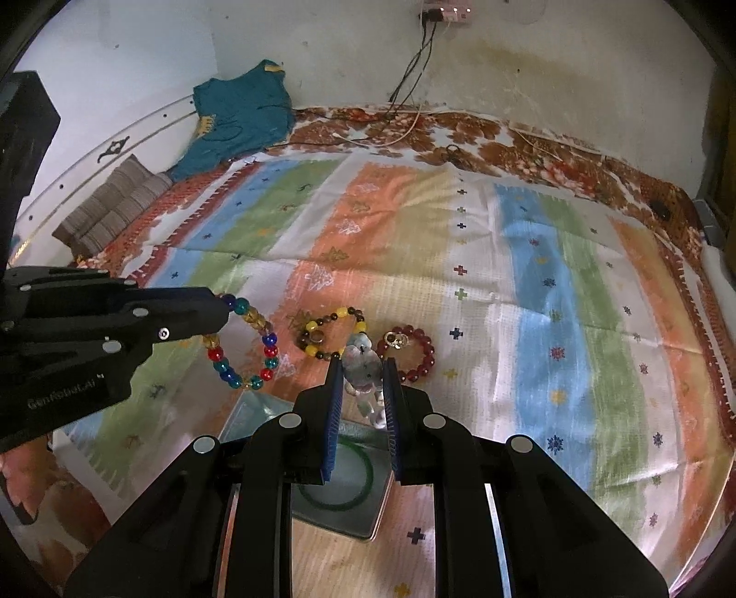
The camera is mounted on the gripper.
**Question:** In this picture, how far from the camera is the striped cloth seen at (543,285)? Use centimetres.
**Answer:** 36.3 centimeters

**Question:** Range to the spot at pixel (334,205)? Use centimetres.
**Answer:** 51.3 centimeters

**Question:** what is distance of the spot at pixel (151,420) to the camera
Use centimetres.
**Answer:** 24.3 centimeters

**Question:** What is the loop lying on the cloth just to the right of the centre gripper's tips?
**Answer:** It is a bracelet of dark red beads.

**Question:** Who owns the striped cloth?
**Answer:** The photo doesn't show who owns it, so I can't tell.

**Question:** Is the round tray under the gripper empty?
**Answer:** The tray is rectangular, and holds a green ring.

